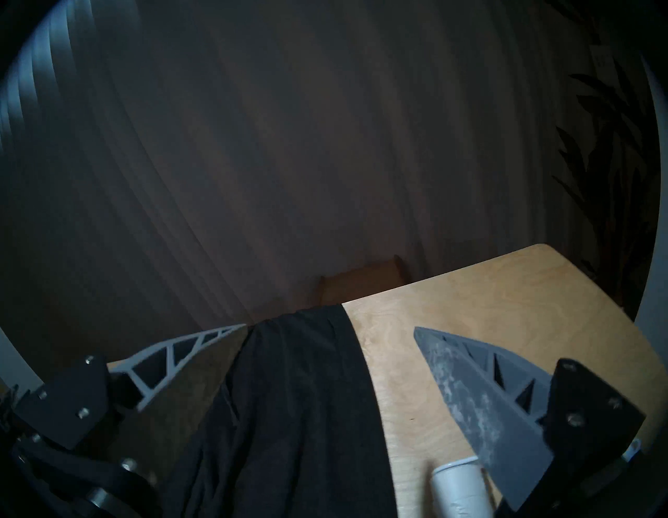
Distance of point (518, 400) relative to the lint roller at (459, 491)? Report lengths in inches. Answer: Approx. 6.6 in
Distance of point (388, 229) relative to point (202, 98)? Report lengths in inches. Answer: Approx. 35.2 in
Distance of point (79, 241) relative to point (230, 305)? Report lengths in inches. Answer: Approx. 37.2 in
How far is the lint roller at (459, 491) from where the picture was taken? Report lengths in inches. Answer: Approx. 5.9 in
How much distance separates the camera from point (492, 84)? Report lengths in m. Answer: Approx. 0.727 m
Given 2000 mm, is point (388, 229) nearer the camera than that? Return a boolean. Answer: True
